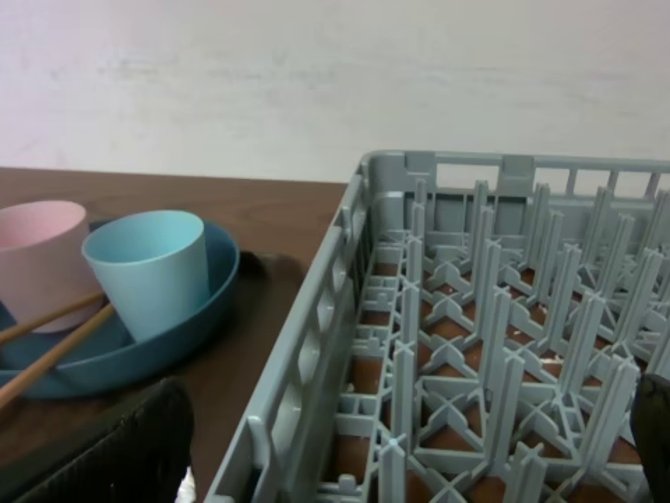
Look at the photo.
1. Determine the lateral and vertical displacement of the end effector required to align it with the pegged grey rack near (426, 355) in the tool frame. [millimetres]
Right by 16 millimeters / down by 135 millimeters.
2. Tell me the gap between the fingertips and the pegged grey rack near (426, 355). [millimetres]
About 238 millimeters.
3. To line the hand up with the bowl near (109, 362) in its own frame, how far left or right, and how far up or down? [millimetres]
Left by 181 millimeters / down by 107 millimeters.
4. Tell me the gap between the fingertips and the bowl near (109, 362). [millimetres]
About 258 millimeters.
